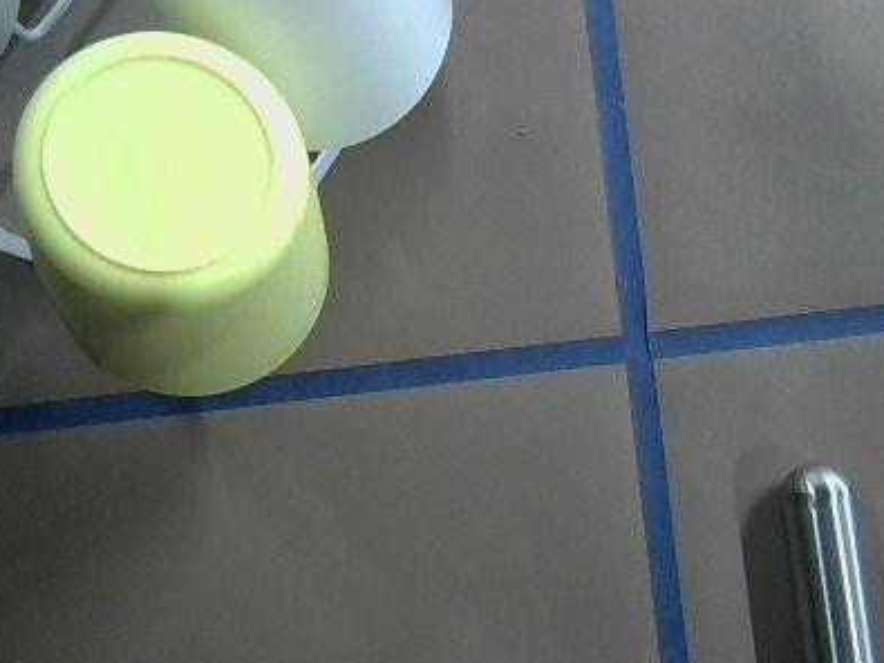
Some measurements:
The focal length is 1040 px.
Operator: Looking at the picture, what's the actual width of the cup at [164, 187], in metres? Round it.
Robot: 0.06 m
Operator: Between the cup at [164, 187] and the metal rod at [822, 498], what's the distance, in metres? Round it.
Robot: 0.23 m
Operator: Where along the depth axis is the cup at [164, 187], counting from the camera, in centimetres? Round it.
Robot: 20 cm
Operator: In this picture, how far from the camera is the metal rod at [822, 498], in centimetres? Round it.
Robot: 34 cm
